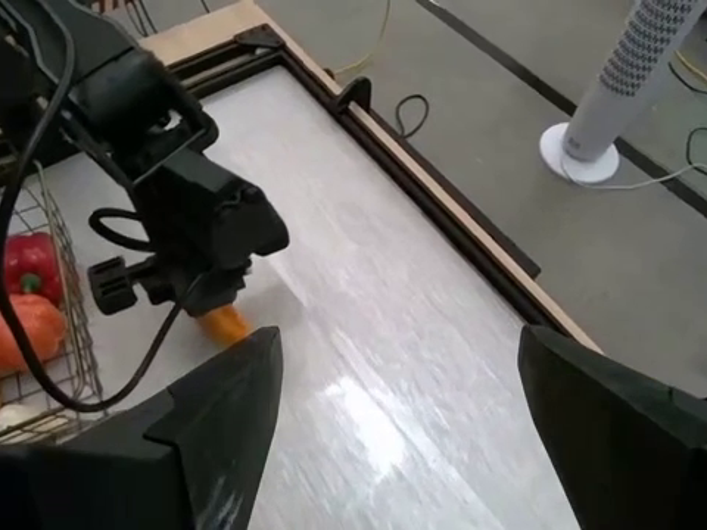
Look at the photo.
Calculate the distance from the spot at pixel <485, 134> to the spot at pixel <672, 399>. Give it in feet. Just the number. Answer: 6.7
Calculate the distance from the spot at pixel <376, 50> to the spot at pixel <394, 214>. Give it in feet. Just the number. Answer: 6.1
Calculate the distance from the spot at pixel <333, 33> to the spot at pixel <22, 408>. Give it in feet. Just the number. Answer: 7.3
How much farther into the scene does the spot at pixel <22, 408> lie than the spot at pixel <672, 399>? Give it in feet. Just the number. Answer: 1.3
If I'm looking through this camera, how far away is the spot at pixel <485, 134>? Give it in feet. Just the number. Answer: 6.4
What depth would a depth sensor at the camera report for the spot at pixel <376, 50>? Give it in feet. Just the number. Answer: 7.3
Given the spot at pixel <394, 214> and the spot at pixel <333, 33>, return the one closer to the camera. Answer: spot at pixel <394, 214>
